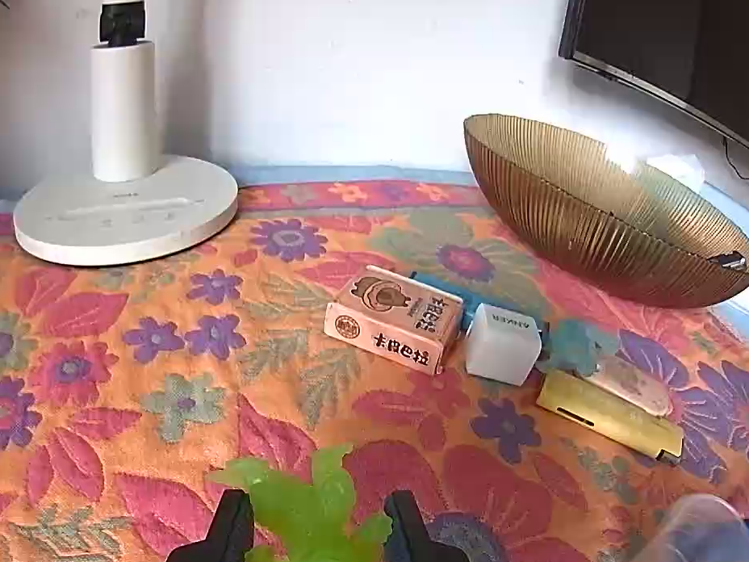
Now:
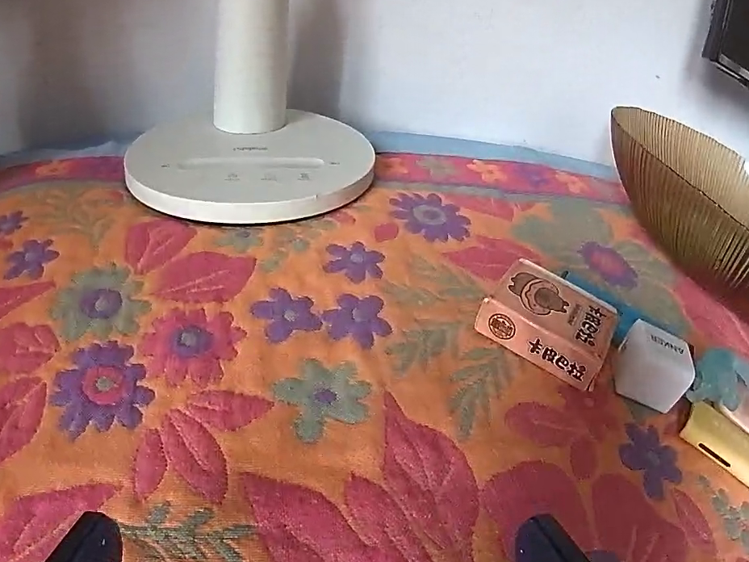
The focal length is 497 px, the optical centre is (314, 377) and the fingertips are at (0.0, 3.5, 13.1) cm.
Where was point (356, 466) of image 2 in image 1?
[213, 459]
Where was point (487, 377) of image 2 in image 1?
[336, 373]
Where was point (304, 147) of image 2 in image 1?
[172, 189]
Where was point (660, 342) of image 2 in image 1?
[504, 321]
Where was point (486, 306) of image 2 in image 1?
[330, 310]
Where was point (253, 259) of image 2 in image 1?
[124, 295]
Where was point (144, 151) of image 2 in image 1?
[31, 206]
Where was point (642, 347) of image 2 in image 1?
[484, 327]
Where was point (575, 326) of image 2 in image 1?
[416, 317]
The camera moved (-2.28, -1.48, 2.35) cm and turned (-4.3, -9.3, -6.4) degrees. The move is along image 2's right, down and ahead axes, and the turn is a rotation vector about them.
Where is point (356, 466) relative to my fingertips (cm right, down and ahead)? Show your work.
Match in image 1: (213, 459)
Lens distortion: small
Corrected for the turn = (213, 459) rotated by (4.3, 9.3, 6.4) degrees = (289, 413)
Shift in x = 289 − 356 = -67 px
Pixels from centre = 289 − 314 = -25 px
Depth = (focal length × move right − pixels from centre × move ahead) ÷ shift = (497 × (-2.28) − (-25) × 2.35) ÷ (-67) = (-1133.16 − (-58.75)) ÷ (-67) = -1074.41 ÷ (-67) = 16.0 cm
Right of the camera = (x − centre x) × depth ÷ focal length = (356 − 314) × 16.0 ÷ 497 = 1.4 cm
Down from the camera = (y − centre y) × depth ÷ focal length = (466 − 377) × 16.0 ÷ 497 = 2.9 cm
Offset = (right, down, depth) − fingertips = (1.4, 2.9, 16.0) − (0.0, 3.5, 13.1) = (1.4, -0.6, 2.9) cm
Is that point where the fingertips would close? no
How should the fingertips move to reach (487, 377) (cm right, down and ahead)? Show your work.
Match in image 1: (336, 373)
Lens distortion: too large to triangulate
Depth ≈ 18.5 cm
Right of the camera ≈ 6.7 cm
Down from the camera ≈ 0.0 cm
Offset = (right, down, depth) − fingertips = (6.7, 0.0, 18.5) − (0.0, 3.5, 13.1) = (6.7, -3.5, 5.4) cm
Is that point where the fingertips would close? no
